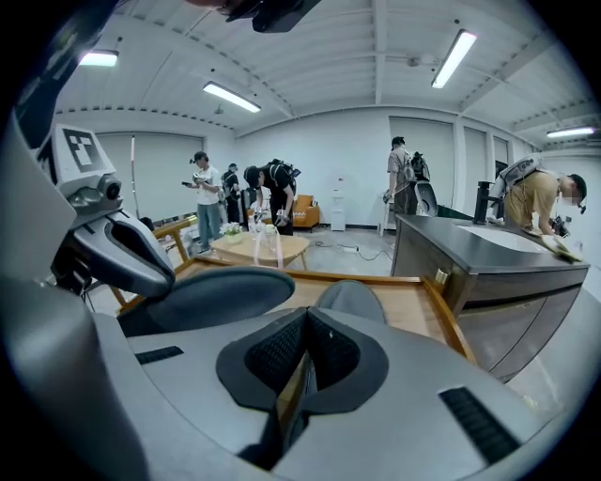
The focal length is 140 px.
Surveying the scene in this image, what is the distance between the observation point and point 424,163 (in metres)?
1.338

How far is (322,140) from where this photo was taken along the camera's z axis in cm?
273.6

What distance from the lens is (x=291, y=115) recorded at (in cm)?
254.1

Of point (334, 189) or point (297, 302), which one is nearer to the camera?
point (297, 302)

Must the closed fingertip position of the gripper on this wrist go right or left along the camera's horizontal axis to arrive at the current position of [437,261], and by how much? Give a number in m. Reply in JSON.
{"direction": "right", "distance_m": 0.281}

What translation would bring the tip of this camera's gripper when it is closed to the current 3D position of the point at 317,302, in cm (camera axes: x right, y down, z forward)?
(2.4, 5.2, 12.2)

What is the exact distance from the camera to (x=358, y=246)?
6.950 feet

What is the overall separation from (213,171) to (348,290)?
2.457 metres

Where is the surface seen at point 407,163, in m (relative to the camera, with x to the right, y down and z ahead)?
(1.232, -0.944, 1.428)

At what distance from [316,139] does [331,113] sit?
0.687m

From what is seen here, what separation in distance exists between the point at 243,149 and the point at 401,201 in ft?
13.386

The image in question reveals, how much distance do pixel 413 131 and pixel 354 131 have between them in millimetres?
1258

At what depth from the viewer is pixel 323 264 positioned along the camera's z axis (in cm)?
169.7

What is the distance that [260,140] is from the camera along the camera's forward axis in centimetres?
319.3

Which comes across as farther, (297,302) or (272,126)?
(272,126)

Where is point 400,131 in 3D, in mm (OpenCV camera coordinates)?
(1905, -2237, 2178)

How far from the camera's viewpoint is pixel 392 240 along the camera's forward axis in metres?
2.243

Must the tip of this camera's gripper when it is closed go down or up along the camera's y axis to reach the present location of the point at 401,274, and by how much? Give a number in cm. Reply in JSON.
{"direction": "down", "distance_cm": 8.0}

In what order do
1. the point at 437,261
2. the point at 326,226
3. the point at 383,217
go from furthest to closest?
1. the point at 326,226
2. the point at 383,217
3. the point at 437,261

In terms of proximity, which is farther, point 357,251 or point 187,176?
point 187,176

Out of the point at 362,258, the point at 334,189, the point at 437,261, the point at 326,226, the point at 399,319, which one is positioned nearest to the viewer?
the point at 399,319

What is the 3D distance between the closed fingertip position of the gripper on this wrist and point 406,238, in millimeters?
503

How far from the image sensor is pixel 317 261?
1759 millimetres

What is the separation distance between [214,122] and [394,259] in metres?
4.506

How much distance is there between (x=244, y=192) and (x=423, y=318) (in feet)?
12.479

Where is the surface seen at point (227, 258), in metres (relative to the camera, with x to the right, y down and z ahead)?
(-0.674, 0.159, 1.106)

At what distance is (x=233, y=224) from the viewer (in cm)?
119.6
